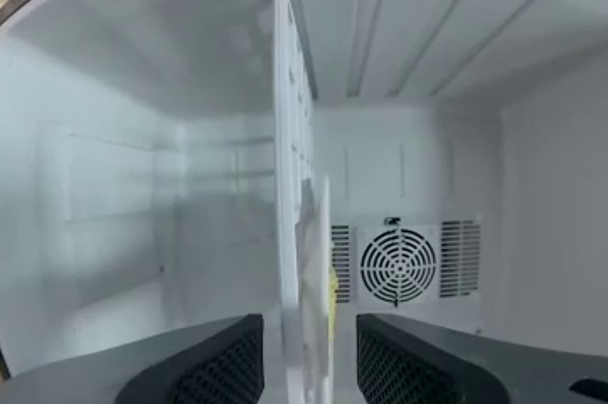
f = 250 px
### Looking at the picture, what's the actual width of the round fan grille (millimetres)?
80 mm wide.

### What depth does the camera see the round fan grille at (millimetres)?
It's 249 mm away.

